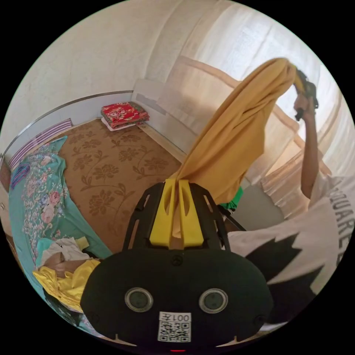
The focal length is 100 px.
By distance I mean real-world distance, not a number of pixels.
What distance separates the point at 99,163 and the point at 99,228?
2.189 ft

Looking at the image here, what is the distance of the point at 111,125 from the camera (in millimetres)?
1102

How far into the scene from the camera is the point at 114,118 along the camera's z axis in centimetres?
110.8

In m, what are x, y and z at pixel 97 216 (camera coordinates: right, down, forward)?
(-0.674, 0.289, 0.681)

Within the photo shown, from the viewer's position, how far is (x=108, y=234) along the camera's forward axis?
2.126 feet

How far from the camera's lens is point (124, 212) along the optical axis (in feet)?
2.59

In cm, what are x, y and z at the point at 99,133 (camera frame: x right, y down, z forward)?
(-112.6, -67.9, 113.1)

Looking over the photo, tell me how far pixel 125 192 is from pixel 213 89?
129.7cm

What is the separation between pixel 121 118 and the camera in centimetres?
116.7

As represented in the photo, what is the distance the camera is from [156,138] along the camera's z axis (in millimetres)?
1417

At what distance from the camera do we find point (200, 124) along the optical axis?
3.320 feet

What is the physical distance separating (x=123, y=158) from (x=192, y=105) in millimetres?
967

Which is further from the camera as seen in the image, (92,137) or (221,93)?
(92,137)

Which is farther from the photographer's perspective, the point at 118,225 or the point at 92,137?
the point at 92,137

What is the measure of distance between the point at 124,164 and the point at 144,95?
3.962 feet

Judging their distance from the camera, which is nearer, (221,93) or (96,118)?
(221,93)

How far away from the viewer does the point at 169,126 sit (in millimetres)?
1260
